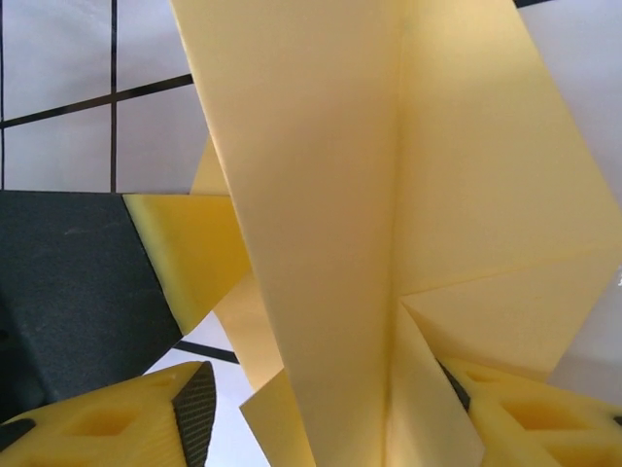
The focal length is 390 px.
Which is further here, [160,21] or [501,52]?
[160,21]

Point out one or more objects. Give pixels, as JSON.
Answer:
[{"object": "folded paper", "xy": [321, 195]}]

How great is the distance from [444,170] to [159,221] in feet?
0.229

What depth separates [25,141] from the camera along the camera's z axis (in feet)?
0.657

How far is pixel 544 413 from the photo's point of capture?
0.068 metres

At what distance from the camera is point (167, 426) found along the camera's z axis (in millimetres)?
66

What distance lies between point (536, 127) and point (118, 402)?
0.104 m

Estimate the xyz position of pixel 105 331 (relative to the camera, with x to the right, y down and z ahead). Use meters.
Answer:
(-0.046, 0.021, 0.086)

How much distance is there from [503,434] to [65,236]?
91mm

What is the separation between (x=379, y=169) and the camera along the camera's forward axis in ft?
0.321

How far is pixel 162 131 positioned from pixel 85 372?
3.78 inches

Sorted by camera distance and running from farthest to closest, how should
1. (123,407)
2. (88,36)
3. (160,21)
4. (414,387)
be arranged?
(88,36) > (160,21) > (414,387) > (123,407)

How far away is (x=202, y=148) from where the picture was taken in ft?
0.456

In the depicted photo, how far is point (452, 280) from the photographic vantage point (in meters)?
0.096

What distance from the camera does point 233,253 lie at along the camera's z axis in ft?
0.347

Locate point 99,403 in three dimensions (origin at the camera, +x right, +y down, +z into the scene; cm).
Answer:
(-3.9, 3.0, 7.0)

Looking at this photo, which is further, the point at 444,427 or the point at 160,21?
the point at 160,21

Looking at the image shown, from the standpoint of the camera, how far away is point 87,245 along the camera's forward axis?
3.30 inches
